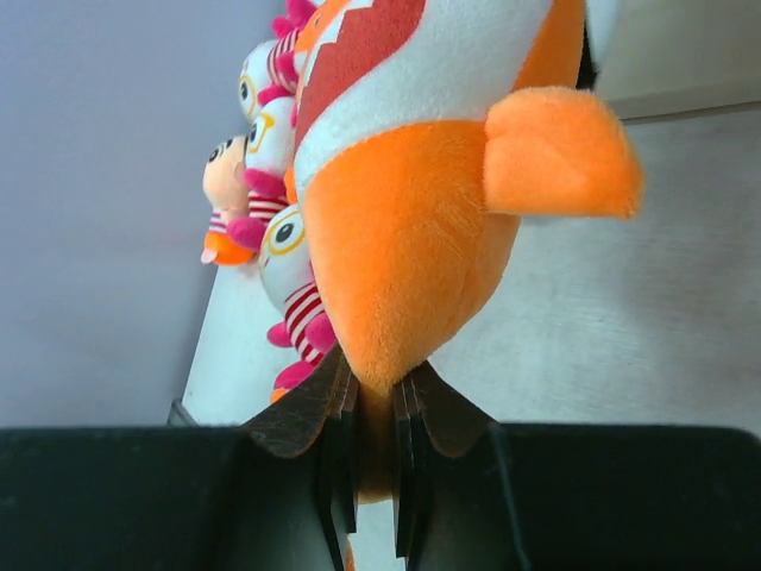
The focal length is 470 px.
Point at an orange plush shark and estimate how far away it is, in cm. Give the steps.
Location: (445, 127)
Opposite edges: (311, 259), (642, 182)
Size in pixels = sqrt((642 - 311)^2 + (259 - 182)^2) = 340 px
True size: about 7.8 cm
Depth = focal length * true size / size in pixels = 470 * 7.8 / 340 = 10.8 cm
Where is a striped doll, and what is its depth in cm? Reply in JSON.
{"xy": [294, 296], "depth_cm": 40.5}
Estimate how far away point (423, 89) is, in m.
0.12
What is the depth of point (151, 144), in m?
0.71
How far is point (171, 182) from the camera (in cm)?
73.1
